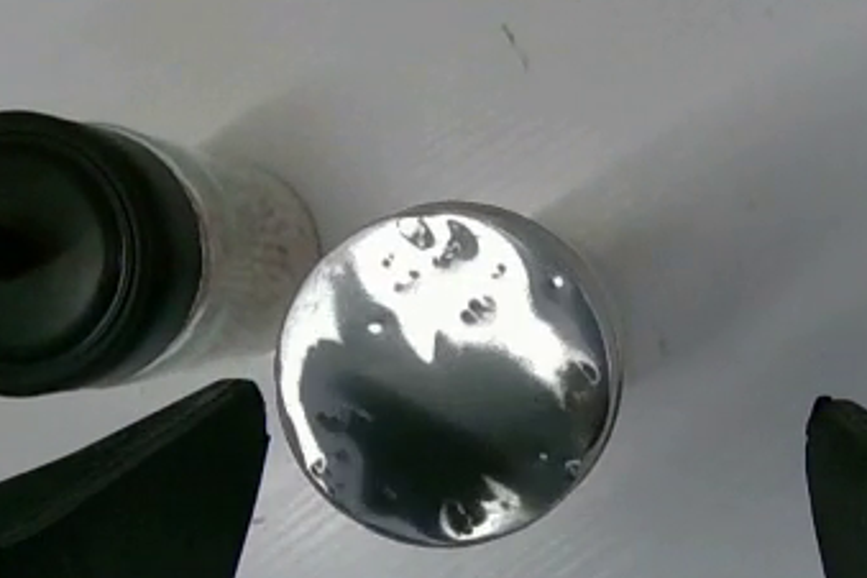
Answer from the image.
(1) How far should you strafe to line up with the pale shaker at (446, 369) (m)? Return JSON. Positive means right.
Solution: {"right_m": -0.015}
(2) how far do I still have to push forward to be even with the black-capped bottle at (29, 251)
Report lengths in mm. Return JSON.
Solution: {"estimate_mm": 56}
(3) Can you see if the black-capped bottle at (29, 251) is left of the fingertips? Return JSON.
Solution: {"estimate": true}
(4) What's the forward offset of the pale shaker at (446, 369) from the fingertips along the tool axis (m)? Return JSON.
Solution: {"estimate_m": 0.015}
